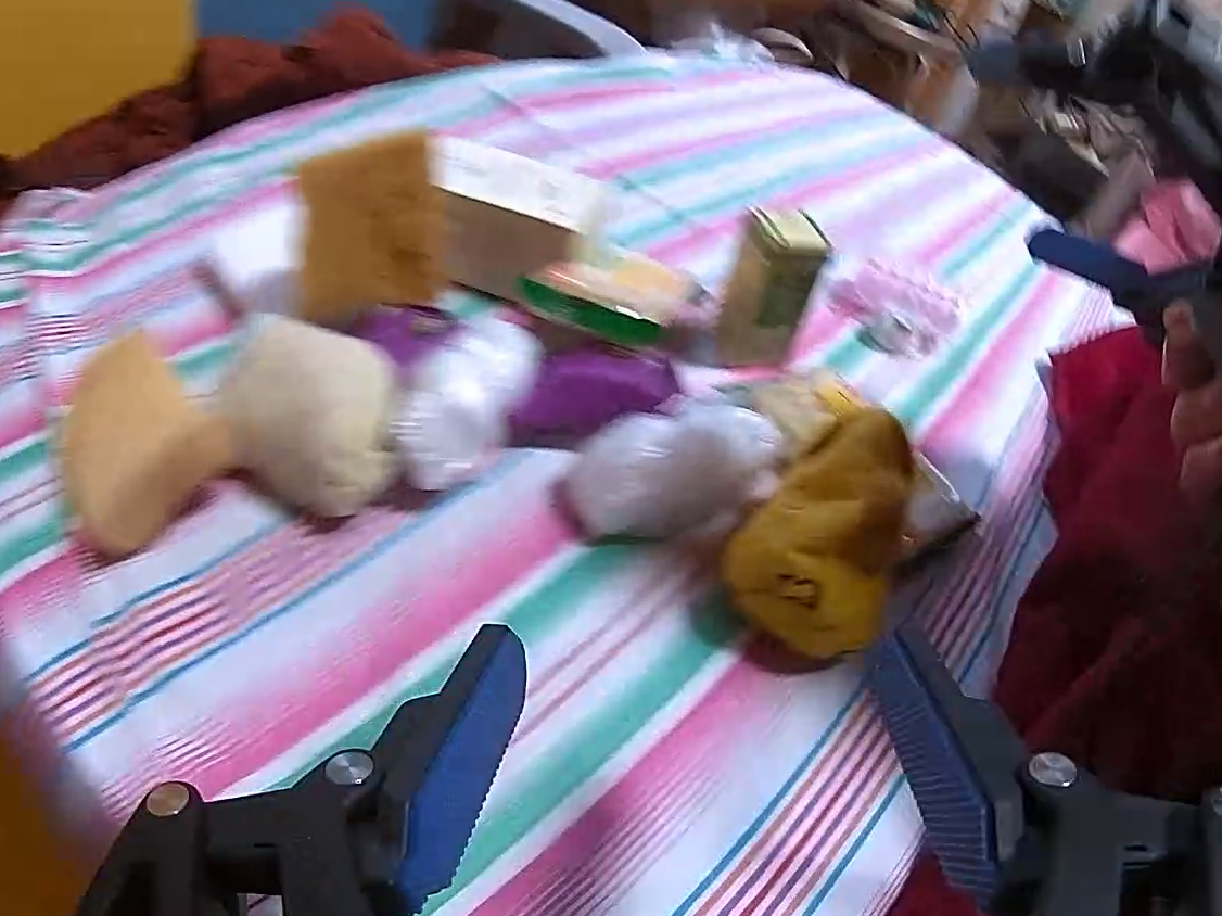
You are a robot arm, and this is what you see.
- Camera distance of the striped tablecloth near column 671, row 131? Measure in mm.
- Somewhere near 466 millimetres.
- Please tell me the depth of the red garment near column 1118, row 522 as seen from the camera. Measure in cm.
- 20.3 centimetres from the camera.
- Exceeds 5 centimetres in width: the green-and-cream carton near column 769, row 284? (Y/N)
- N
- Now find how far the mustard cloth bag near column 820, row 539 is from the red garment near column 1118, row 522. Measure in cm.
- Just about 11.1 centimetres.
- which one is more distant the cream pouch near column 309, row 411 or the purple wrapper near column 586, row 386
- It's the purple wrapper.
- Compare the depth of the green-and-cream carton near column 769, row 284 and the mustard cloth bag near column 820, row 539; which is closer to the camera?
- Looks like the mustard cloth bag.
